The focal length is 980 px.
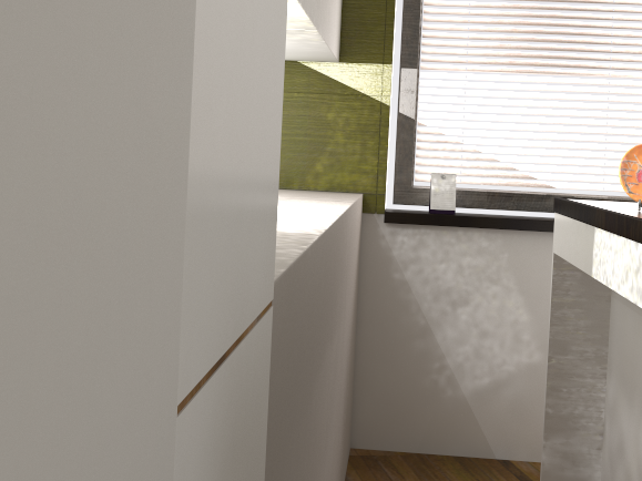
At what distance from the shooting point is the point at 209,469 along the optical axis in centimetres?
84

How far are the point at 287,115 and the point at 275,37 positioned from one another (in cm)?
307

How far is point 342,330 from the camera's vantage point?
3.01m

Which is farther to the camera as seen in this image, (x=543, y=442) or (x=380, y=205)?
(x=380, y=205)

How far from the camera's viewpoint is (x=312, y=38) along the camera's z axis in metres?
3.26

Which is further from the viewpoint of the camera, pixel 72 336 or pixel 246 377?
pixel 246 377

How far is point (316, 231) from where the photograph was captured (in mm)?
2061

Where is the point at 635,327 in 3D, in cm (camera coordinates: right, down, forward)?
(98, 27, 309)

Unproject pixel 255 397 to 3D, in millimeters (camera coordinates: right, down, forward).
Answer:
(-73, 173, 1102)

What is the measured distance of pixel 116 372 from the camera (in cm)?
53

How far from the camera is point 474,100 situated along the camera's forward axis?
428 cm

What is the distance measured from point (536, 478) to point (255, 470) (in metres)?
3.06

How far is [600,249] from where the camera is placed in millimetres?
2674

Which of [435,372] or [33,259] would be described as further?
[435,372]

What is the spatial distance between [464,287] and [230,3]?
11.3 ft

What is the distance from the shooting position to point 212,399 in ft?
2.73

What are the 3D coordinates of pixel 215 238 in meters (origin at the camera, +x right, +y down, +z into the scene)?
(-0.09, 0.00, 0.80)

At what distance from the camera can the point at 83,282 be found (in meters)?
0.46

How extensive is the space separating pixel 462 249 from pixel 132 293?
366cm

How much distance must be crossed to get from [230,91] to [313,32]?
2347 mm

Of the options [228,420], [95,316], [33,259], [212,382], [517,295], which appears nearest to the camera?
[33,259]

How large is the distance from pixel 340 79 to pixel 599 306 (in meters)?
1.43

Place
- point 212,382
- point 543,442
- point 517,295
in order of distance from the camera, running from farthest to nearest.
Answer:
1. point 517,295
2. point 543,442
3. point 212,382
